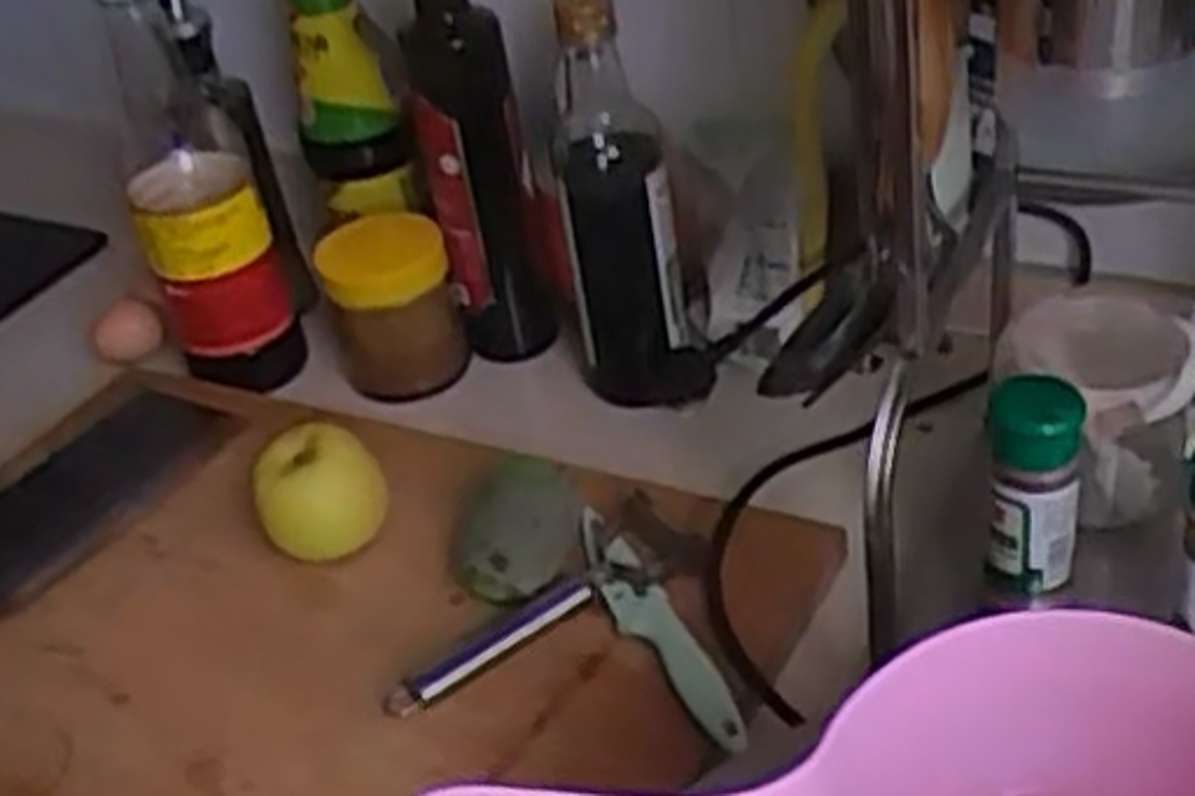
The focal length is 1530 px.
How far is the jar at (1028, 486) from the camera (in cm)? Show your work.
Edges: (1035, 375), (1034, 598)
Physical size ~ 10.0 cm
Size in pixels = sqrt((1035 - 1034)**2 + (598 - 375)**2) = 223 px
Distance from the camera = focal length * physical size / size in pixels = 1530 * 10.0 / 223 = 68.6 cm
